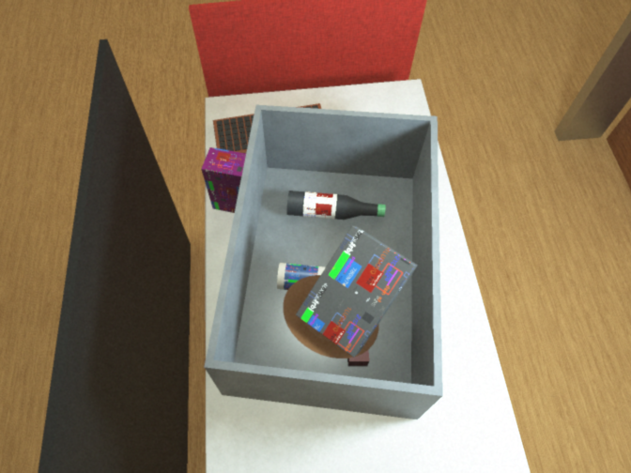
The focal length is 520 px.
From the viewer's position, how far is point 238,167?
1151 millimetres

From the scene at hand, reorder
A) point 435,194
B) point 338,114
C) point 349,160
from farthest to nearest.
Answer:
point 349,160 > point 338,114 > point 435,194

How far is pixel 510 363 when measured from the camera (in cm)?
202.0

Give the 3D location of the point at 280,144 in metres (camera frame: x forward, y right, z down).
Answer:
(1.267, -0.086, -0.225)

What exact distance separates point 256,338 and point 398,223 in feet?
1.440

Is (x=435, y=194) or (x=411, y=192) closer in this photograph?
(x=435, y=194)

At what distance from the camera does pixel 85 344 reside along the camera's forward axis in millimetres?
983

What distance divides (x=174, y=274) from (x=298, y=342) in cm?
86.0

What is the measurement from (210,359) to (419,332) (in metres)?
0.422

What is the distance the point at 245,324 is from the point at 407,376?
36.2 centimetres

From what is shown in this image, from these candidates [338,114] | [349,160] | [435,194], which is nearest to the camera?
[435,194]

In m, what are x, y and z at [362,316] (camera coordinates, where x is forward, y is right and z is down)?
(0.978, 0.087, 0.149)

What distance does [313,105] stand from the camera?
4.746 ft

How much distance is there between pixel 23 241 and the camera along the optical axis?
87.75 inches

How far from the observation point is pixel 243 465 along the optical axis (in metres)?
1.013

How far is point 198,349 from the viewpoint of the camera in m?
2.014

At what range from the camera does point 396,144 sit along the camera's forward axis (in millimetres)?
1232

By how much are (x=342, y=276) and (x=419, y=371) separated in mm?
238

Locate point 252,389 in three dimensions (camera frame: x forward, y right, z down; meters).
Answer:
(0.998, -0.122, 0.295)

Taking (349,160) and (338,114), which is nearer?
(338,114)

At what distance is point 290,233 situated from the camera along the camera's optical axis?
1262 mm

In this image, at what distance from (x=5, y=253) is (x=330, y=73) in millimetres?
1626
